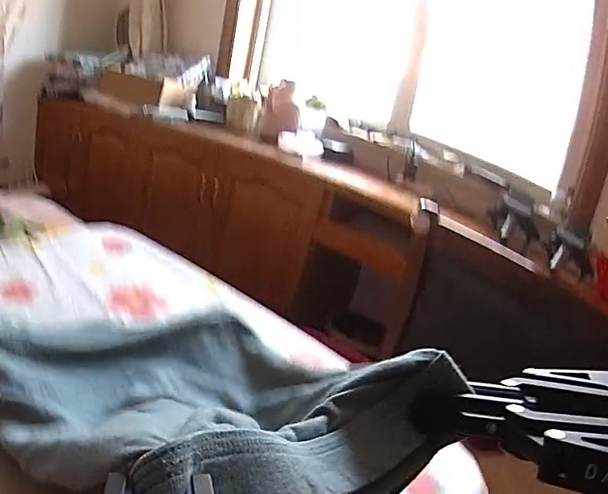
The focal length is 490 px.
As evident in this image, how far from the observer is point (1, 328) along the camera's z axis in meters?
0.28

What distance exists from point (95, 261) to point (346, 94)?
1650mm

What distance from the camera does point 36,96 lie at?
2.03 metres

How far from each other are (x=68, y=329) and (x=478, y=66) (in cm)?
172.9

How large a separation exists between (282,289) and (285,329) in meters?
1.14

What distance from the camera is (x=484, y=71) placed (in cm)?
164.8

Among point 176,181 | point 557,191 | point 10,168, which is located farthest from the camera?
point 10,168

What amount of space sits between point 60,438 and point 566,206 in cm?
163.9

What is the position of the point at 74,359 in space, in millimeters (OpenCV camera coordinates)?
(-145, 70, 288)

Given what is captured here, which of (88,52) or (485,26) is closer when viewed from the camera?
(485,26)

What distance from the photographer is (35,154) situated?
211.5 cm

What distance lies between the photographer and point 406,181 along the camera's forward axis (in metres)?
1.64

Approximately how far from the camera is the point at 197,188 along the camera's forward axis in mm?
1689

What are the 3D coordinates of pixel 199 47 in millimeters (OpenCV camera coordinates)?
(-397, -901, 2071)

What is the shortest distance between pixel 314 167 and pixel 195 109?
671mm

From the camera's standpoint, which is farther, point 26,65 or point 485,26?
point 26,65

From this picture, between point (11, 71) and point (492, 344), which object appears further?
point (11, 71)

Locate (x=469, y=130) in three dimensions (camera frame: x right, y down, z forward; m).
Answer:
(0.614, -0.441, 1.719)

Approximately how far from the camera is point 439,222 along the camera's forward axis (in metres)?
0.79

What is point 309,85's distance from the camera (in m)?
2.01

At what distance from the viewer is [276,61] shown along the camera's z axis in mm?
2050

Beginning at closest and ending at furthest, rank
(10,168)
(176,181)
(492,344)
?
(492,344)
(176,181)
(10,168)

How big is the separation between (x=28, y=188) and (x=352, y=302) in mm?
1519
